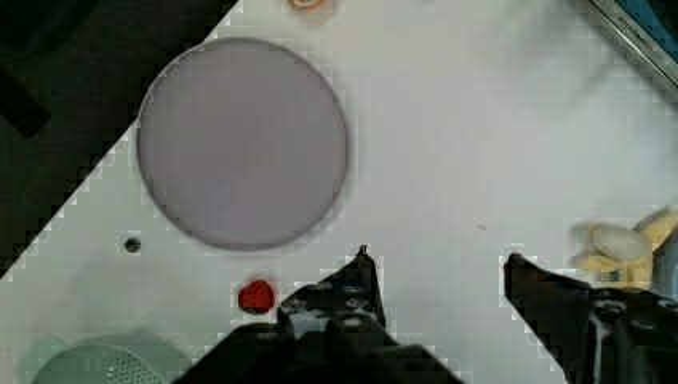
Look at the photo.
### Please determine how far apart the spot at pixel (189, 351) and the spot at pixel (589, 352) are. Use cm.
About 49.6 centimeters, straight-line.

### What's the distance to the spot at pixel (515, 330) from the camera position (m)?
I'd estimate 0.566 meters.

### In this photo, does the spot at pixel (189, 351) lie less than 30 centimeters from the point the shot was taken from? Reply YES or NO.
NO

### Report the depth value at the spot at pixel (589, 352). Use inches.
Around 5.0 inches.

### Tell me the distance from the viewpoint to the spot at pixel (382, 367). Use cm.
Somewhere near 8.4 centimeters.

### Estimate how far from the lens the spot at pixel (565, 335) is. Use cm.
Around 14.1 centimeters.

